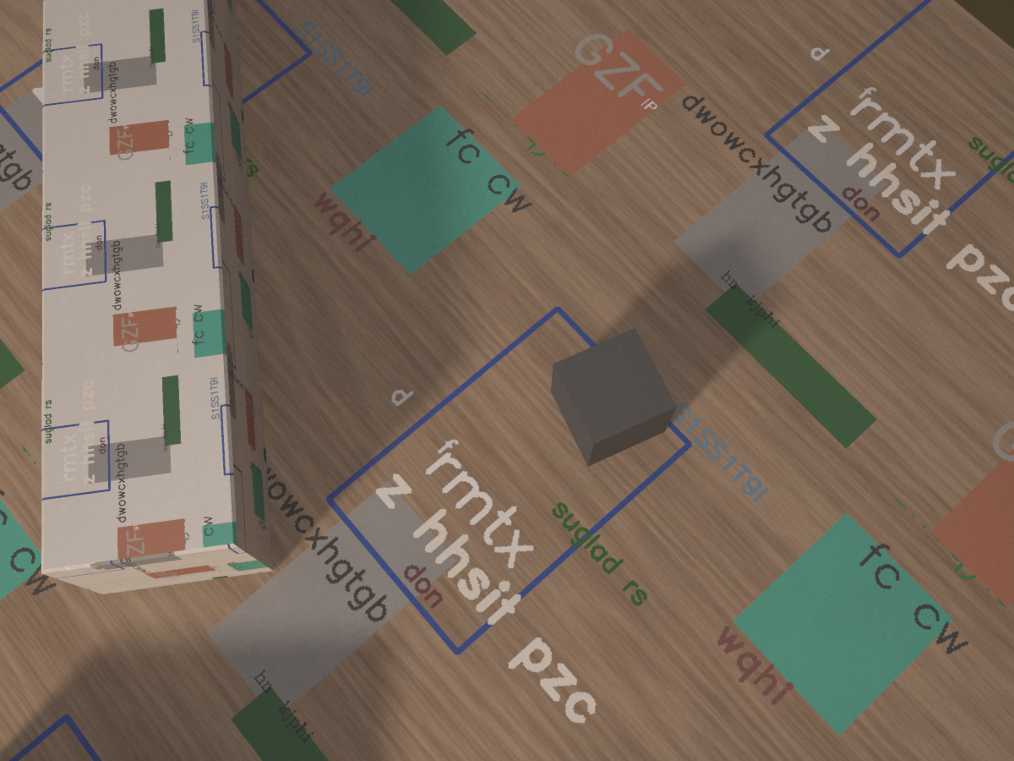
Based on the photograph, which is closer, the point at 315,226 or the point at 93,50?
the point at 93,50

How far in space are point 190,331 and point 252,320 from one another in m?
0.039

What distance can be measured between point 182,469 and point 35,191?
129mm

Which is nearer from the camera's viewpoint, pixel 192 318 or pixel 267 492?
pixel 192 318

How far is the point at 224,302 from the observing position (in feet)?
0.924

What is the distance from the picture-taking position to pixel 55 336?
27.8 centimetres

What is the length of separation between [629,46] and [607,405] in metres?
0.135

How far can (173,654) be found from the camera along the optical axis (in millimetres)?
293

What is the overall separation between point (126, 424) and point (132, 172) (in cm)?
7.3

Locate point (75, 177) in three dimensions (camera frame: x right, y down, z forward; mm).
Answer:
(-119, -56, 292)

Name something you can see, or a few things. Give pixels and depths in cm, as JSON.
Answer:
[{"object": "cube", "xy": [612, 396], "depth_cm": 28.8}]

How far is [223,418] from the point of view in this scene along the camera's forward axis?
0.270 metres

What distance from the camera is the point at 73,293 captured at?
0.924 ft

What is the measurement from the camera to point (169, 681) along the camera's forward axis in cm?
29.0

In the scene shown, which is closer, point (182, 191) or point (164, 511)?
point (164, 511)

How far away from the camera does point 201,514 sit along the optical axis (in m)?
0.262

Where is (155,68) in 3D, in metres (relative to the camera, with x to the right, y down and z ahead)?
(-0.100, -0.089, 0.303)

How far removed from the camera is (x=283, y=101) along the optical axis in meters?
0.348
